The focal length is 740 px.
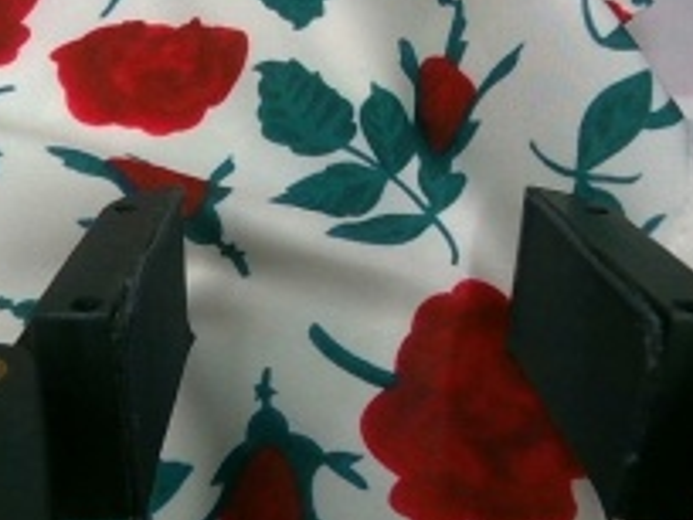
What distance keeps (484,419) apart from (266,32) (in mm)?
84

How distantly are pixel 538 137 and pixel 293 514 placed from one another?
7.6 cm

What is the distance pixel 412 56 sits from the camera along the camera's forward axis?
5.69 inches

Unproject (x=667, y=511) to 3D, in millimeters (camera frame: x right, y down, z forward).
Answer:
(35, 27, 83)

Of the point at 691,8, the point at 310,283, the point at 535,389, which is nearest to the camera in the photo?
the point at 535,389

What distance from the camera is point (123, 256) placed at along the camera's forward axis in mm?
86

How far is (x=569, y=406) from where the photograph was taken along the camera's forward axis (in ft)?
0.304

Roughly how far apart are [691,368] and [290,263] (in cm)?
6.8

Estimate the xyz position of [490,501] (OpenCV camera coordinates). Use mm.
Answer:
(22, 37, 116)

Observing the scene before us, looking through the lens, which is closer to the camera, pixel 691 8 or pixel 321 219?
pixel 321 219

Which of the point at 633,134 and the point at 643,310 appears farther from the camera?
the point at 633,134

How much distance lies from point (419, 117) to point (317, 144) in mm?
21

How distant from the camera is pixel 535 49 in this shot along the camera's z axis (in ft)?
0.450

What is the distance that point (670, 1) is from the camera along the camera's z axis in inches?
6.14

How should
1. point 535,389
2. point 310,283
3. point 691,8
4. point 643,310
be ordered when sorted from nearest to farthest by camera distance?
point 643,310 < point 535,389 < point 310,283 < point 691,8

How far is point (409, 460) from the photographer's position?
4.64 inches

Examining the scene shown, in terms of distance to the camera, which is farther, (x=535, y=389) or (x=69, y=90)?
(x=69, y=90)

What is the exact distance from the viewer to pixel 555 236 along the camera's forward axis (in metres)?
0.097

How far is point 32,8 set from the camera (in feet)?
0.470

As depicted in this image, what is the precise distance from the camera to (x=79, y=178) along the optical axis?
12.4 centimetres

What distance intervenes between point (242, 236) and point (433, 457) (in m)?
0.048

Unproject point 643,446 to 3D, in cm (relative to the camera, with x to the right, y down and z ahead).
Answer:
(3.1, 2.0, 8.0)

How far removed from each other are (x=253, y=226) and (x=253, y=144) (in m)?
0.017
